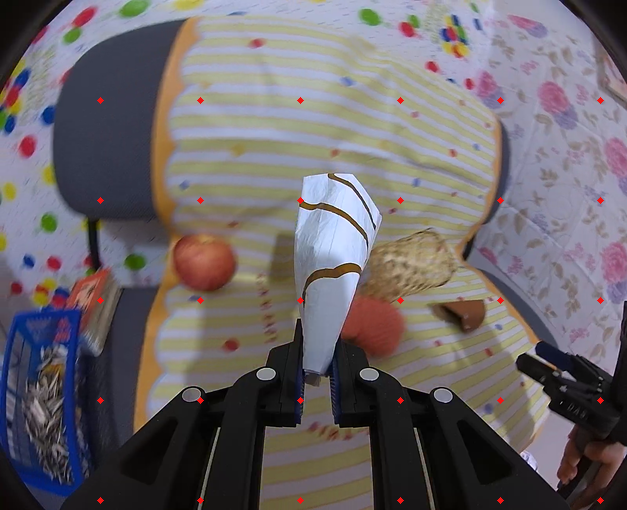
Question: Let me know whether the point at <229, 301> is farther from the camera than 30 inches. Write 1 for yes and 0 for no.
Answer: 0

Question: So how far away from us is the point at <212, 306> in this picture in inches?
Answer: 10.1

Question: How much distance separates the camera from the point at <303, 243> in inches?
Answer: 4.4

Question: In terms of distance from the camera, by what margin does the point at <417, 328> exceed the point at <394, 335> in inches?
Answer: 2.1

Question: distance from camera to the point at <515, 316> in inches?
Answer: 12.9

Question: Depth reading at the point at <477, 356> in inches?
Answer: 9.9

